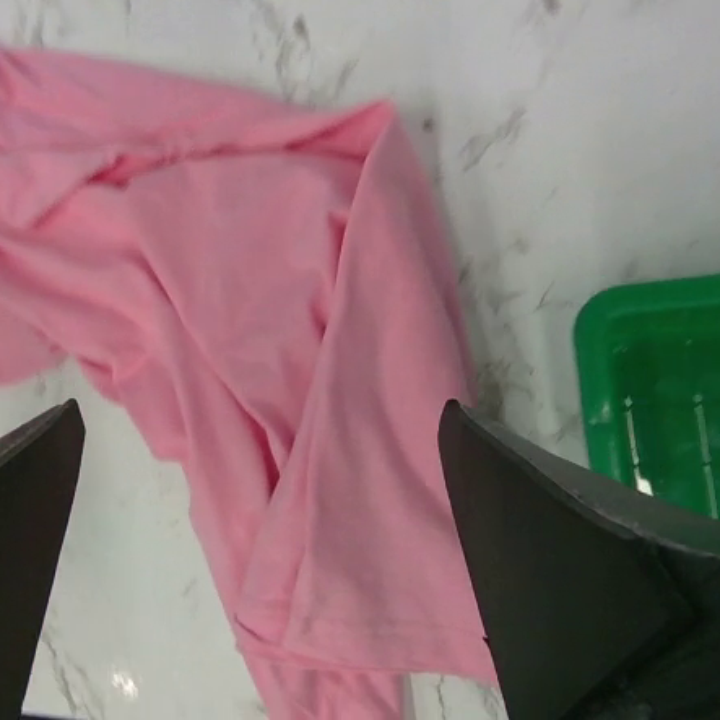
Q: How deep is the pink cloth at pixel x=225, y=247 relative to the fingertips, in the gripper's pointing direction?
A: 18.1 cm
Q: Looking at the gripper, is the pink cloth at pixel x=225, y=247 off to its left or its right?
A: Left
